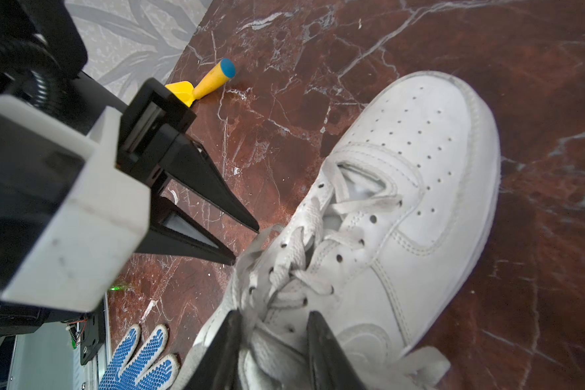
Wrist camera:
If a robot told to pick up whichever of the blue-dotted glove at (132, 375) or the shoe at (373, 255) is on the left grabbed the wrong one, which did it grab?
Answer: the shoe
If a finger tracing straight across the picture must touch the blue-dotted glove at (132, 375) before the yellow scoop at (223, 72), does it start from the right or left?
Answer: left
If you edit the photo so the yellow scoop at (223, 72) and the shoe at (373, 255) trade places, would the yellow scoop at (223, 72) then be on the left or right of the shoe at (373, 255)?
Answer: right
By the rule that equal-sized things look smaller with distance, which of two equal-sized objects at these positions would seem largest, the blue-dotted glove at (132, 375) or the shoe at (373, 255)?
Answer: the shoe
